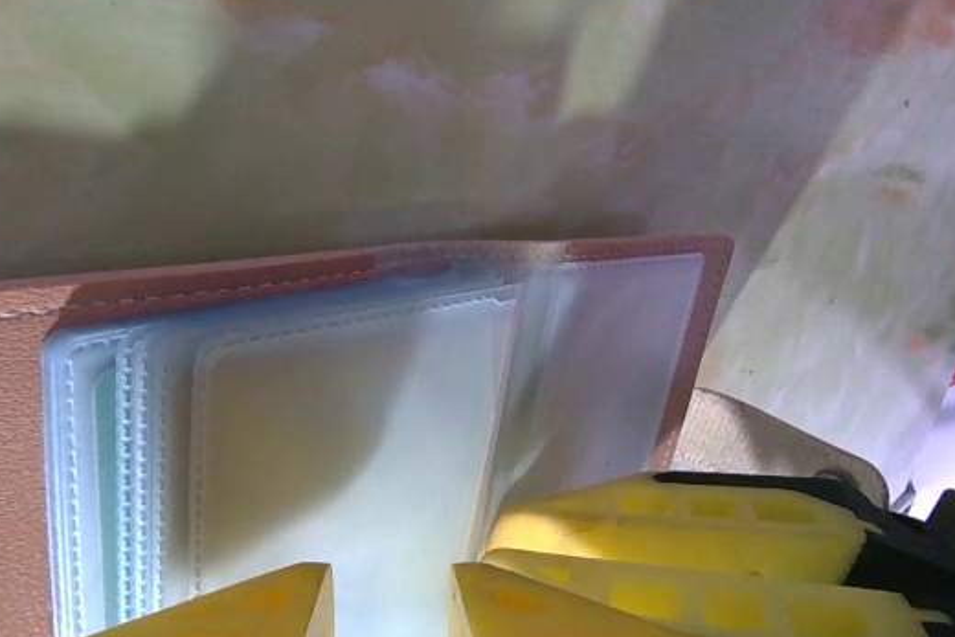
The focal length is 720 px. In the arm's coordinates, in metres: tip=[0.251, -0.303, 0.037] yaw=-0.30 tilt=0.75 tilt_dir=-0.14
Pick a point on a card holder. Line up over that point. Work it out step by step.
Card holder: pixel (599, 347)
Going straight down, the gripper lands at: (321, 501)
Error right in the picture ≈ 0.070 m
Error up in the picture ≈ 0.004 m
Picture right, in the arm's axes = (cos(yaw), sin(yaw)) = (cos(-0.30), sin(-0.30)) = (0.955, -0.296)
Picture up, in the arm's axes = (-sin(yaw), cos(yaw)) = (0.296, 0.955)
Move = error right × picture right + error up × picture up = 0.070 × (0.955, -0.296) + 0.004 × (0.296, 0.955) = (0.068, -0.017) m
Target = tip + move = (0.251, -0.303) + (0.068, -0.017) = (0.319, -0.320) m
Length of the move = √(0.068² + (-0.017)²) = 0.070 m
Lined up before the move (within 0.02 m)? 0.070 ≥ 0.02, so no
